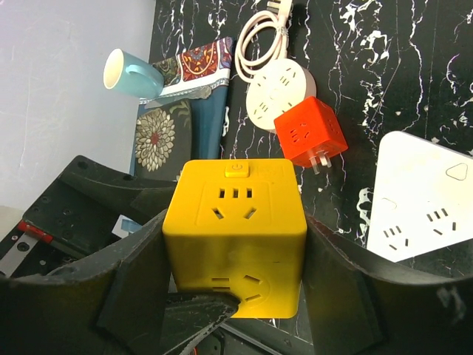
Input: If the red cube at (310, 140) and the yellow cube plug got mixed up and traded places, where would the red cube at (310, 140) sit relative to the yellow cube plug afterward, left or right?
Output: left
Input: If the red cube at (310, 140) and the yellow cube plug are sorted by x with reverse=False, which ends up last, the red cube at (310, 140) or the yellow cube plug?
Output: the red cube
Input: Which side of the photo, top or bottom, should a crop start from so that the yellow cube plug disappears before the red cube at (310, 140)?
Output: bottom
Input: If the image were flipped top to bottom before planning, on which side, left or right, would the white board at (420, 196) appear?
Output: right
